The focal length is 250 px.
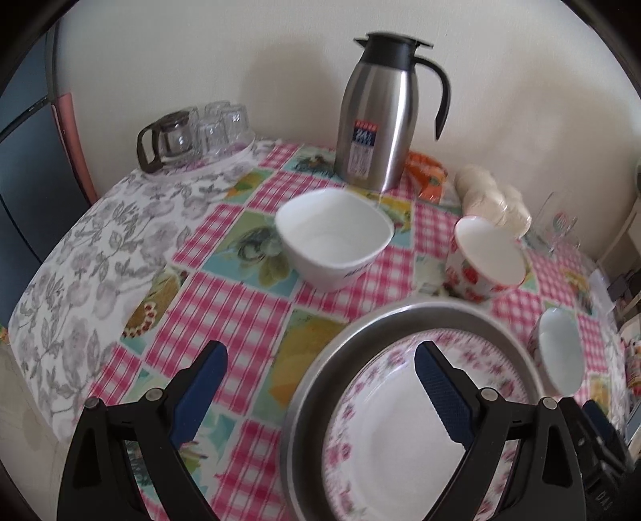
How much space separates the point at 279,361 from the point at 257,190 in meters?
0.269

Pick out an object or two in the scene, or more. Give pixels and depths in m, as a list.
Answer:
- strawberry bowl [486, 255]: 0.285 m
- round metal tray [305, 393]: 0.139 m
- steel thermos jug [379, 116]: 0.297 m
- white square bowl [334, 238]: 0.309 m
- floral plate [396, 437]: 0.168 m

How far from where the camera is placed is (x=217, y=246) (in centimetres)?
29.1

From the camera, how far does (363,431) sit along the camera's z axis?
0.150 metres

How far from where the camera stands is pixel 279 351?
0.716 feet

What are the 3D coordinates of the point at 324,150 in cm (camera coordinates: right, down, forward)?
(1.0, -26.5, 47.5)

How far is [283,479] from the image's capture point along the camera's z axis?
10.6cm

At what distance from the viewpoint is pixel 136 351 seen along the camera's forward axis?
0.646 ft

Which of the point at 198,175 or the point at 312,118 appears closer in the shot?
the point at 198,175

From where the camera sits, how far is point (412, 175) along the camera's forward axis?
395mm

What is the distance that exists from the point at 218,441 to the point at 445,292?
0.950 ft

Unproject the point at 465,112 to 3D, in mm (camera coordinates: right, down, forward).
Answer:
(299, -335, 354)

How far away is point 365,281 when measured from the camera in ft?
0.905

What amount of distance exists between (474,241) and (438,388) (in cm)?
27.7

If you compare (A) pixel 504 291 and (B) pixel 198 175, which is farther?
(B) pixel 198 175

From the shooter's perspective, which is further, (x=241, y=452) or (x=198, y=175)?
(x=198, y=175)

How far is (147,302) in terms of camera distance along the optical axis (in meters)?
0.233

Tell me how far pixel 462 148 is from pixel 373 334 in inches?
19.19
